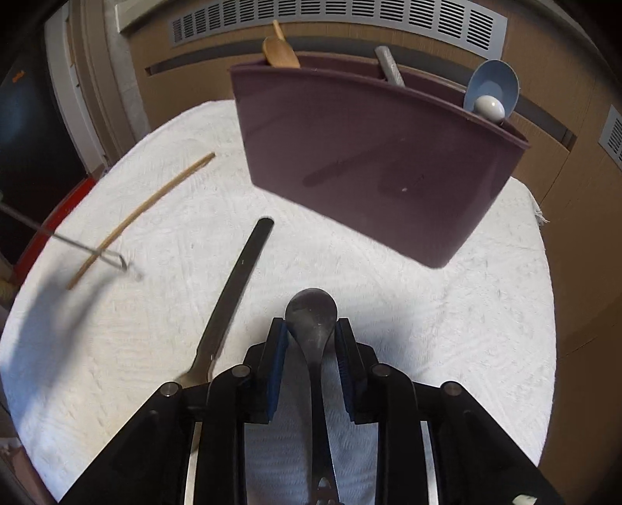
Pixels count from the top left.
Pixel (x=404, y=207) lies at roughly 13 centimetres from the camera.
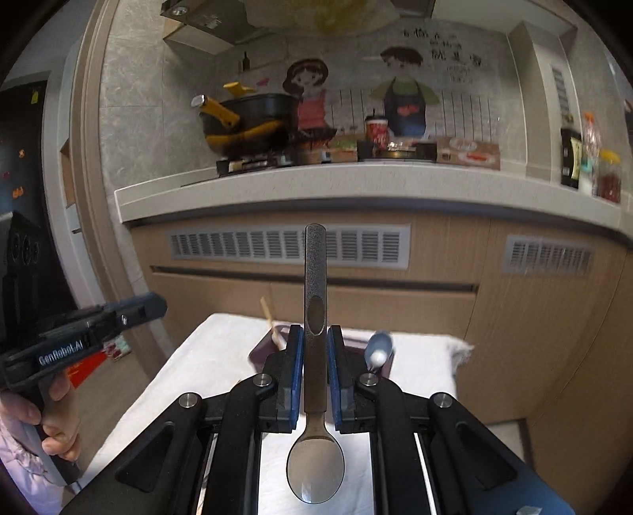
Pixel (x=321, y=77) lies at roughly 76 centimetres from the camera.
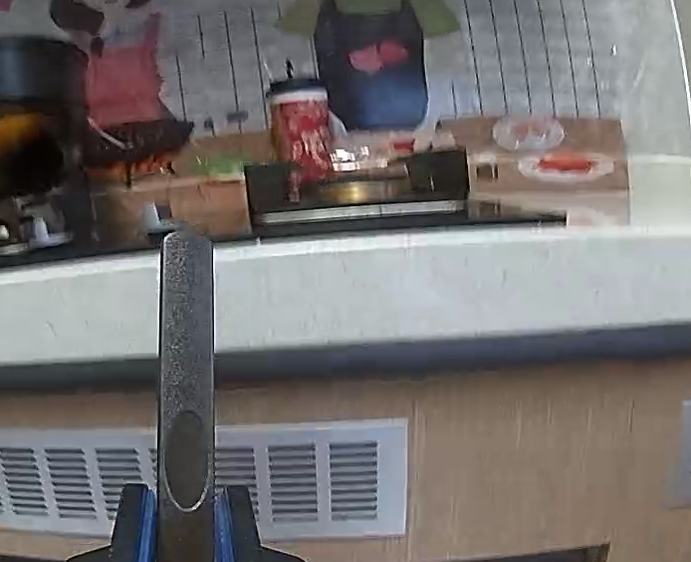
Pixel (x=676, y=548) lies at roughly 38 centimetres from the camera.
